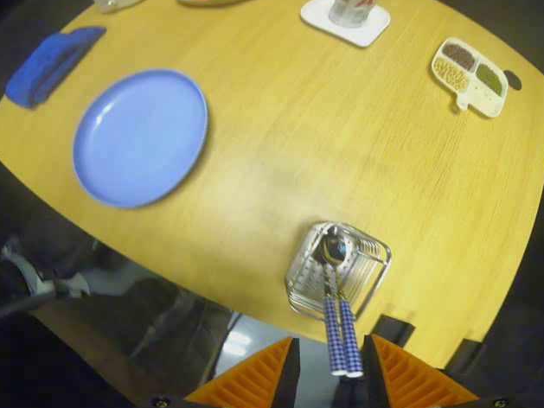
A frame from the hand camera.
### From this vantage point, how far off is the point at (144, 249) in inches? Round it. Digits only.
14

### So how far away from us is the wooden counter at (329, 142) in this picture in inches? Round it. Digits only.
14

